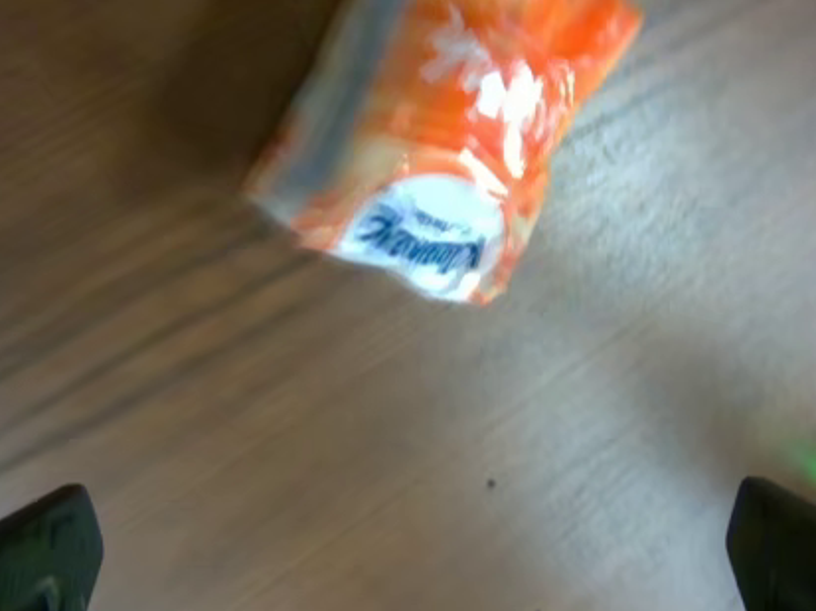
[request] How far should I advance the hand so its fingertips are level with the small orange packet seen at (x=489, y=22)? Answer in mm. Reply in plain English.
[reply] Depth-wise, along the approach, the small orange packet seen at (x=489, y=22) lies in front of the fingers by 51 millimetres.
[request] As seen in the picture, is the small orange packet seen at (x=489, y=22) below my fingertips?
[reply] No.
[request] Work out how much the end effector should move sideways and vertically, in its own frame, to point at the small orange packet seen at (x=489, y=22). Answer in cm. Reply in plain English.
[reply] The in-plane displacement from the gripper axis to the small orange packet seen at (x=489, y=22) amounts to 1.3 centimetres to the right and 6.5 centimetres up.
